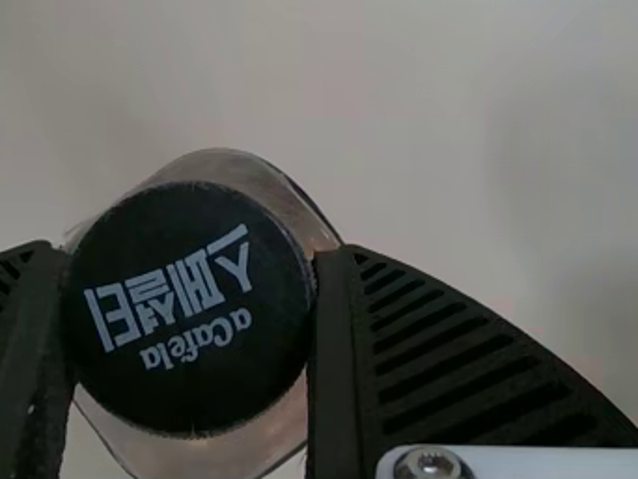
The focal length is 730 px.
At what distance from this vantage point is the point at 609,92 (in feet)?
1.03

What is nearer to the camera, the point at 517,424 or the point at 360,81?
the point at 517,424

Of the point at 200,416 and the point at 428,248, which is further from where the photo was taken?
the point at 428,248

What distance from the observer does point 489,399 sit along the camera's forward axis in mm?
88

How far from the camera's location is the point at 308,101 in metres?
0.32

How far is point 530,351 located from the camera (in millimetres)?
97

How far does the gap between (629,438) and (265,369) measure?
0.05 metres

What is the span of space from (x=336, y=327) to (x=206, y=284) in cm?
2.1

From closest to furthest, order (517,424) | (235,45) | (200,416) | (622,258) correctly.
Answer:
(517,424) < (200,416) < (622,258) < (235,45)

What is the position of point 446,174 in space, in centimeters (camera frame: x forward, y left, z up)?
(30.9, -5.3, 2.8)

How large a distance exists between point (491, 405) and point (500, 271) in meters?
0.22

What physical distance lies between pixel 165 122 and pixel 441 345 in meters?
0.24

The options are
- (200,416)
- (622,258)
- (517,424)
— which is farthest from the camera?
(622,258)

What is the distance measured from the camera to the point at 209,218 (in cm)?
11.2

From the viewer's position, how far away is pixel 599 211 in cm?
30.5

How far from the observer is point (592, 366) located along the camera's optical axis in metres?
0.29

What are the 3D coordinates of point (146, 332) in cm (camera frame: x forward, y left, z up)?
(10.9, 2.6, -1.4)

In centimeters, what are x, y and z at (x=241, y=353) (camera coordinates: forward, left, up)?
(11.1, 1.2, -1.7)

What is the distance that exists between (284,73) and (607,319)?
0.17m

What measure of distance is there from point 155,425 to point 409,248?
20.6 centimetres

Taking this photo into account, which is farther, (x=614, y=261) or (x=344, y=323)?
(x=614, y=261)

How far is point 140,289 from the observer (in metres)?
0.11

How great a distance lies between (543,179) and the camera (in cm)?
30.8
